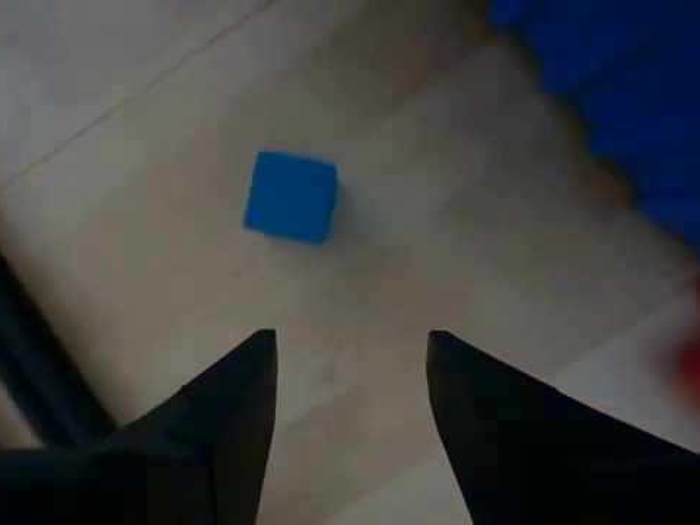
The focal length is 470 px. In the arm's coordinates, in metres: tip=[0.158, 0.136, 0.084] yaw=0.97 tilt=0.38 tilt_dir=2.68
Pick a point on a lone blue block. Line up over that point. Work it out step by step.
Lone blue block: pixel (292, 196)
Where the gripper would land: (351, 319)
Offset right in the image ≈ -0.020 m
Offset up in the image ≈ 0.046 m
Image right, in the arm's axes = (cos(yaw), sin(yaw)) = (cos(0.97), sin(0.97)) = (0.565, 0.825)
Image up, in the arm's axes = (-sin(yaw), cos(yaw)) = (-0.825, 0.565)
Move = offset right * image right + offset up * image up = -0.020 * (0.565, 0.825) + 0.046 * (-0.825, 0.565) = (-0.049, 0.009) m
Goal = tip + move = (0.158, 0.136) + (-0.049, 0.009) = (0.109, 0.145) m
Length of the move = sqrt((-0.049)^2 + 0.009^2) = 0.050 m
Lined up before moving (within 0.02 m)? 0.050 >= 0.02, so no
